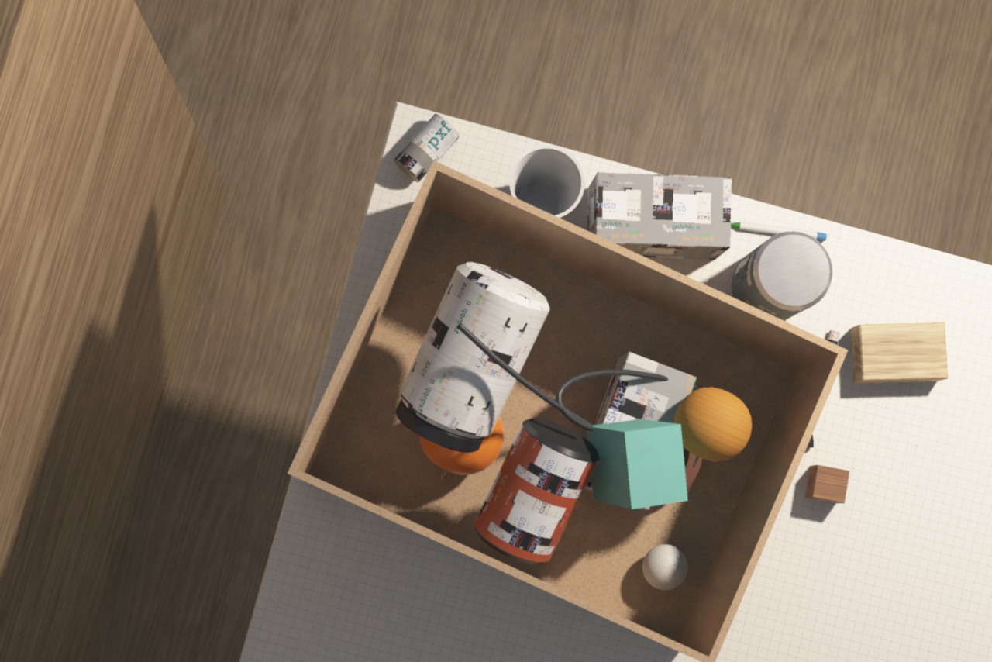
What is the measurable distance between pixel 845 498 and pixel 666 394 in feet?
0.71

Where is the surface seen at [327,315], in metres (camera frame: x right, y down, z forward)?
(-0.247, -0.022, 2.492)

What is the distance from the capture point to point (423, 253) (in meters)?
1.65

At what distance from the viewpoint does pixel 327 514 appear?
1620mm

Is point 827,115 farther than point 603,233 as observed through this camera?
Yes

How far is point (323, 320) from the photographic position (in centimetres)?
249.1

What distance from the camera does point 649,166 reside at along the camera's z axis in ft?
8.35

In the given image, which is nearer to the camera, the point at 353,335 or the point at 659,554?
the point at 353,335

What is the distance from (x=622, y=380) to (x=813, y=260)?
20.9cm

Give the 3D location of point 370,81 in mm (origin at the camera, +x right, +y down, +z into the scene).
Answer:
(-187, -372, 2534)

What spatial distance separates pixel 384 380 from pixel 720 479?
0.34 meters

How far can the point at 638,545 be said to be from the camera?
1632 millimetres

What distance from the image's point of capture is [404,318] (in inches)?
64.66

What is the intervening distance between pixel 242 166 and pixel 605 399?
107.2 cm

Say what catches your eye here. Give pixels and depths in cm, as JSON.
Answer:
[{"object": "jar", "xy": [457, 370], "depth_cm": 146.2}, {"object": "block", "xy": [899, 353], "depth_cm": 163.8}]

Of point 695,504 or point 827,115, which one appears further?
point 827,115

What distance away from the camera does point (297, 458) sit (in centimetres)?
145.5

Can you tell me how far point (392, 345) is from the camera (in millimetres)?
1639
